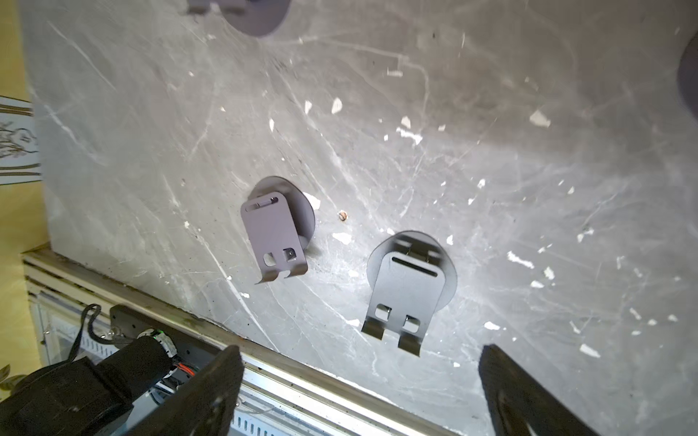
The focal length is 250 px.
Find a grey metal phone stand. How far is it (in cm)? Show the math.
Position in the image: (410, 270)
Edge pixels: (388, 329), (429, 236)
Size in the image = √((429 − 388)² + (329 − 236)²) = 102 px
Real size ≈ 9.5 cm
Depth = focal length × real size ÷ size in the image = 250 × 9.5 ÷ 102 = 23.3 cm
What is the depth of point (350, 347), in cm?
28.1
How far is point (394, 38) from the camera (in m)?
0.205
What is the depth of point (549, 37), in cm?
17.9
